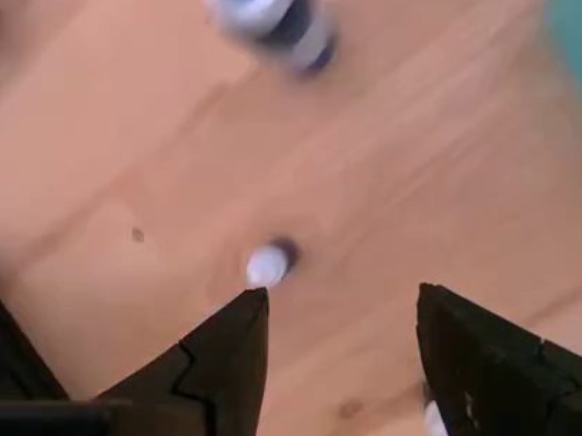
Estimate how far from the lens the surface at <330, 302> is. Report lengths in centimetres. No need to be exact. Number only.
26
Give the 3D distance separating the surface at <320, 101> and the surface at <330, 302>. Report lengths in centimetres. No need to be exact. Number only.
11
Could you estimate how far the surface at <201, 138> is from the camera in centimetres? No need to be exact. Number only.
27
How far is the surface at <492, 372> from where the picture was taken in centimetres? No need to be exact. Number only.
7
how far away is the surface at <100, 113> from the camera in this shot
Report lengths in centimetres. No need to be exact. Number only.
28
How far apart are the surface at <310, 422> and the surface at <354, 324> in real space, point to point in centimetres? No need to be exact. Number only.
7
